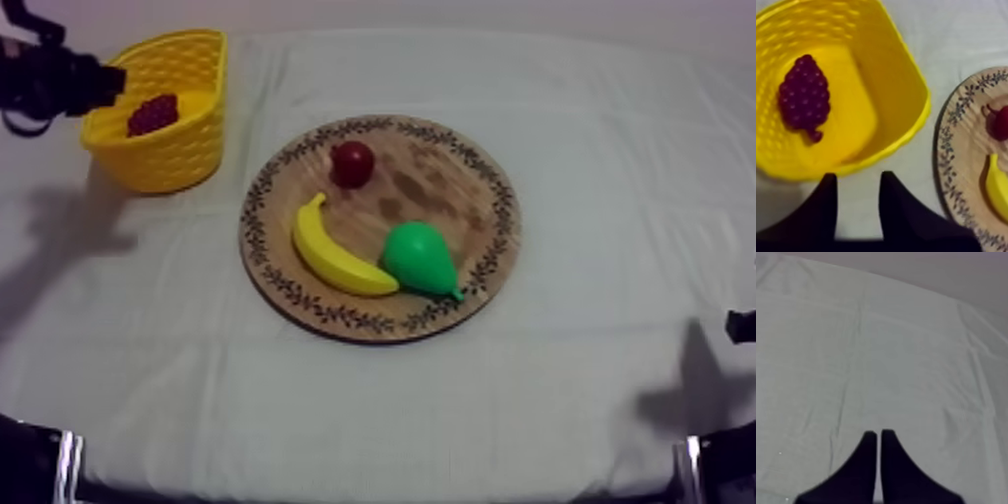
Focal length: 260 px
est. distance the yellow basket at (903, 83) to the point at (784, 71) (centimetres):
19.2
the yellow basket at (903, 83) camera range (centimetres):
30.5
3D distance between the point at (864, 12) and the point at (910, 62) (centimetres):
11.6
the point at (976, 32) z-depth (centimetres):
45.2
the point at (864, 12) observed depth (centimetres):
33.3
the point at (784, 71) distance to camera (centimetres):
37.6
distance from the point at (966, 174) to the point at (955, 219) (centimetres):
6.6
